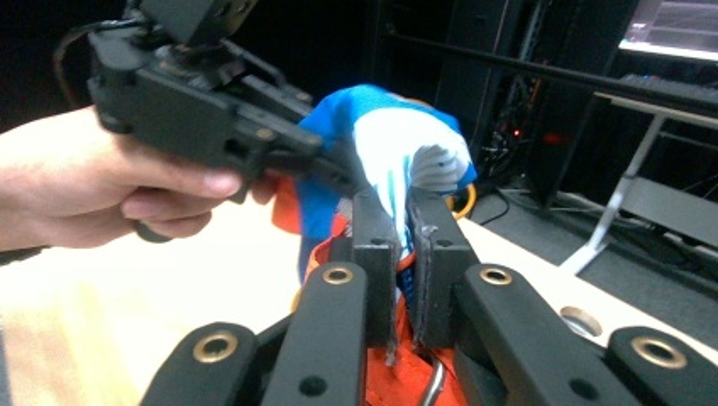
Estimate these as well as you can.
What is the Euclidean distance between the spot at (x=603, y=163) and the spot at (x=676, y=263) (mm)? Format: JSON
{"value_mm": 540}

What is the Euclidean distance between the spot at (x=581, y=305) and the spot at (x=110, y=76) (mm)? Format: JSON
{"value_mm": 553}

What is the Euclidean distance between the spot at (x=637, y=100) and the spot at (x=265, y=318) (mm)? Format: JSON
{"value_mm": 1048}

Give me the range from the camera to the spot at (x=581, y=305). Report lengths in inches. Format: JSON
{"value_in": 19.1}

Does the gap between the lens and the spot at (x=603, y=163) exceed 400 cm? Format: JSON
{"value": false}

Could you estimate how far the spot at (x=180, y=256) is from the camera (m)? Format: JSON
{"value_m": 0.490}

